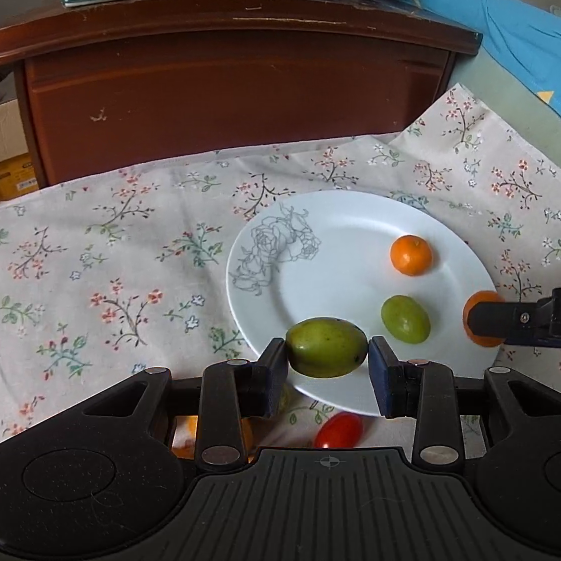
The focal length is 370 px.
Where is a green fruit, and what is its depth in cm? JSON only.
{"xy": [325, 347], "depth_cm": 14.2}
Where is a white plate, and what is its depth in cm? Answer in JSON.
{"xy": [311, 255], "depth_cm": 28.7}
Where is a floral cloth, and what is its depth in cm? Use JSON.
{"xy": [59, 291], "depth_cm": 21.8}
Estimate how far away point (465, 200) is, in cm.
39.3
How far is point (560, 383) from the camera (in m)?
0.244
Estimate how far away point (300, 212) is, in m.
0.308
